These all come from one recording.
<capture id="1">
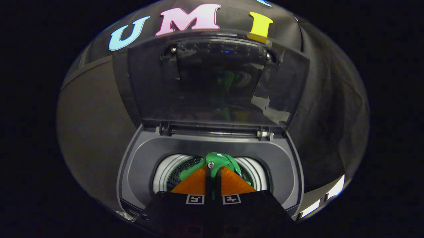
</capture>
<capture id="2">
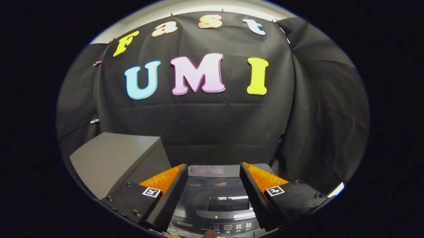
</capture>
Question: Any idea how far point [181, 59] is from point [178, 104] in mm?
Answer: 356 mm

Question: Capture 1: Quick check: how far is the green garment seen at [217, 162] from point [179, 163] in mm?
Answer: 191 mm

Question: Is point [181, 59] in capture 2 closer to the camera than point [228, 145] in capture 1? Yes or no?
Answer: no

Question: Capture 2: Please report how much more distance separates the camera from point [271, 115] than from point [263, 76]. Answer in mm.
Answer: 99 mm

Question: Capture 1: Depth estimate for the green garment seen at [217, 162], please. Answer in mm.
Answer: 133 mm

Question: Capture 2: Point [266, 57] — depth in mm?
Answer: 568 mm

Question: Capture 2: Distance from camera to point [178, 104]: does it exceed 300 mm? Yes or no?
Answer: yes

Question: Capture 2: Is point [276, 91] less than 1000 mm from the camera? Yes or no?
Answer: yes

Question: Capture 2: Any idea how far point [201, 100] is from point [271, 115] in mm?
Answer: 517 mm

